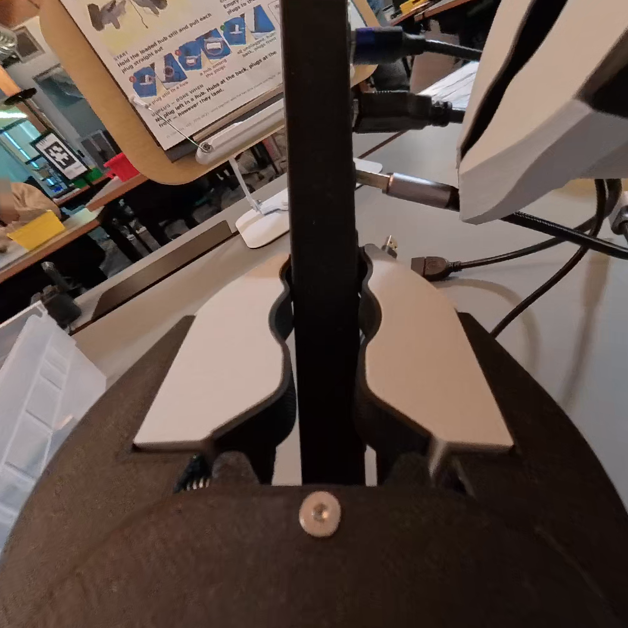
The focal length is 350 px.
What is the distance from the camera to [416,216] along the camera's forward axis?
34.7 centimetres

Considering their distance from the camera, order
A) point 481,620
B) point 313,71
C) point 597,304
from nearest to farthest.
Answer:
point 481,620 → point 313,71 → point 597,304

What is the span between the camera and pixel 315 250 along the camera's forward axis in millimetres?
108

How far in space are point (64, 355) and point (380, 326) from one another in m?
0.348

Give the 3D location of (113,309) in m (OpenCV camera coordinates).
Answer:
(-0.311, -0.013, 0.557)

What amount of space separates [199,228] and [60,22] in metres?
0.353

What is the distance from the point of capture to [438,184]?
0.360ft

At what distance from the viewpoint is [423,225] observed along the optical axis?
1.081ft

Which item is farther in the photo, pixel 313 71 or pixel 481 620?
pixel 313 71

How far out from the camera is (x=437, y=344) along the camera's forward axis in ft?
0.278

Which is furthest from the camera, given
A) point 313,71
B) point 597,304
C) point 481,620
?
point 597,304

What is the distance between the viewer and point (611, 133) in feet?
0.202

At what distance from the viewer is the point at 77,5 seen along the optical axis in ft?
1.118

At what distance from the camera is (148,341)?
0.414m

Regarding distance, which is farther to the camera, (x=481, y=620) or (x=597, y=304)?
(x=597, y=304)

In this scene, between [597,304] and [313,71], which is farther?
[597,304]

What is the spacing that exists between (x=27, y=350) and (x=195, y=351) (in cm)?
27.9

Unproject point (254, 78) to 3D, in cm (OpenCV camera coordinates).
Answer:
(-6.7, -26.8, 36.7)

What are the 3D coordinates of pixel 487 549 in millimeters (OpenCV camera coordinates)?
(23, 31, 49)

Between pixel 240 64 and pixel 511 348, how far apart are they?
0.395 metres

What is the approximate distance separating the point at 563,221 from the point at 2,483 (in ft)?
1.273

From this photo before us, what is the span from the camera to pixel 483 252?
26.4 cm

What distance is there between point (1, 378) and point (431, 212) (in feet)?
1.198
